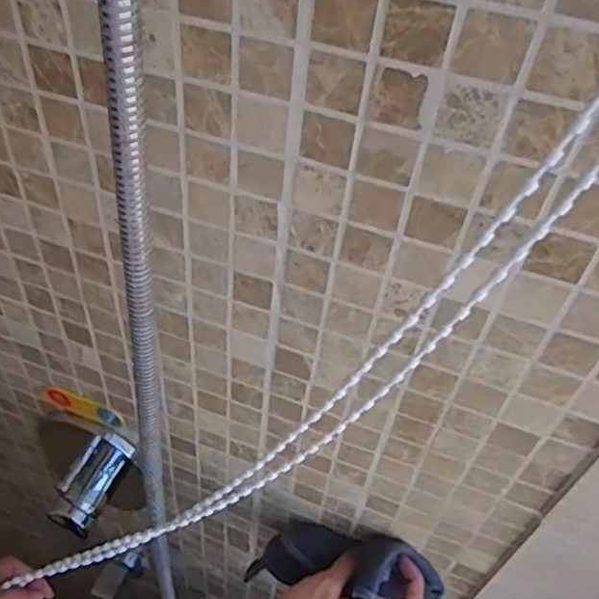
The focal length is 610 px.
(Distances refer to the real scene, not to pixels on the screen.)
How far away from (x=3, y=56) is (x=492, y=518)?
429 mm

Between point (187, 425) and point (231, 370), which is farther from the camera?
point (187, 425)

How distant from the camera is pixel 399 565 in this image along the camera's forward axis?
0.514m

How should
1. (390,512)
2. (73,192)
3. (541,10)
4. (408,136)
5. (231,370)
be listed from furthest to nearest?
(390,512)
(231,370)
(73,192)
(408,136)
(541,10)

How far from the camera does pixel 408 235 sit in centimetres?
29.8

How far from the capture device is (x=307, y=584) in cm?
48.8

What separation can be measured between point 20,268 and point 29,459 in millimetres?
348

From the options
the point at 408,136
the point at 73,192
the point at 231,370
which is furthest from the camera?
the point at 231,370

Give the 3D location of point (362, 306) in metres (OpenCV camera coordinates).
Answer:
(0.034, 0.004, 0.341)

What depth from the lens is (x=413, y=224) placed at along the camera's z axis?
0.292 meters

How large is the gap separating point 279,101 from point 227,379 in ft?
0.748

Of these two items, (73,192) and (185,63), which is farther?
(73,192)

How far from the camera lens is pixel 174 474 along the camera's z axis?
0.581 m

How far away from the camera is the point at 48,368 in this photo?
20.62 inches

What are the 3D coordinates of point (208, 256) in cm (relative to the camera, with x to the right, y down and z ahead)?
(-5.3, -2.6, 35.5)

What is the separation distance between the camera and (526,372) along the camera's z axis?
1.102 ft

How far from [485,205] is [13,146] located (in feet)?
0.859

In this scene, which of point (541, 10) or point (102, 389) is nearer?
point (541, 10)

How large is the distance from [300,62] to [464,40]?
0.216ft

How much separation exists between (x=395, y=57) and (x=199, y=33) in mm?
85

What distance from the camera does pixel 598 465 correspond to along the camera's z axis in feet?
1.190

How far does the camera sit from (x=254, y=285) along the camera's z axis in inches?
14.19

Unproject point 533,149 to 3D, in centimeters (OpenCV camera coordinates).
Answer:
(9.3, -6.0, 24.7)
